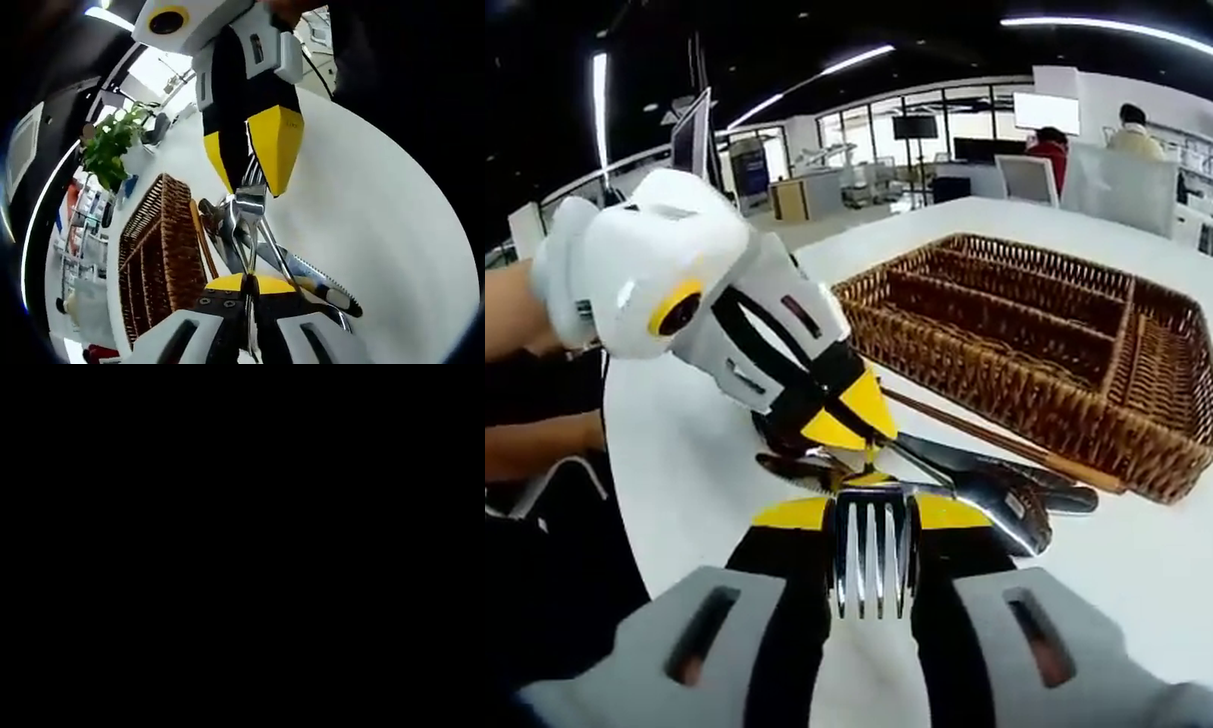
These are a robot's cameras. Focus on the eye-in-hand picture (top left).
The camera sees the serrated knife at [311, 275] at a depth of 4 inches.
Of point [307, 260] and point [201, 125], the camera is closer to point [307, 260].
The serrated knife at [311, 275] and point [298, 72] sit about 5 inches from each other.
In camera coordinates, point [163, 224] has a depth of 6 inches.
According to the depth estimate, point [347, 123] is 6 inches from the camera.
